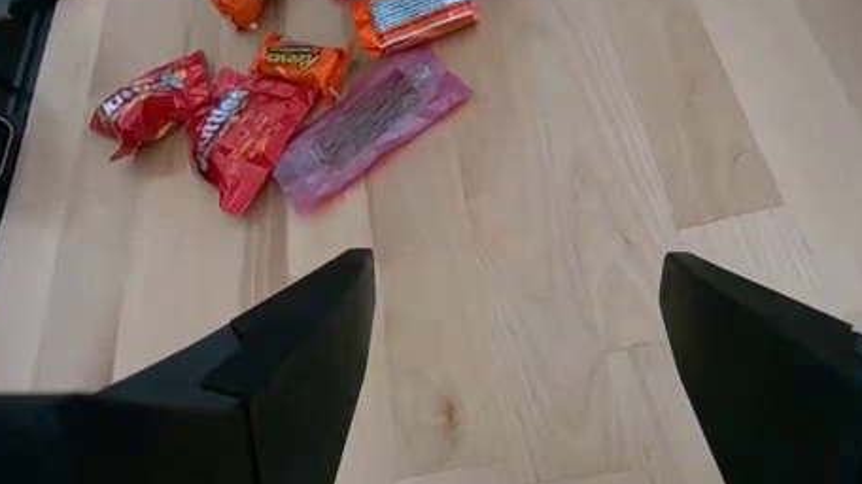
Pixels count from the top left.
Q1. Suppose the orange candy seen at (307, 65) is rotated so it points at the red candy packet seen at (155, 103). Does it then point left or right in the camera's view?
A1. left

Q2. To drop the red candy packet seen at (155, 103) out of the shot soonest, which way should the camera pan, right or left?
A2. right

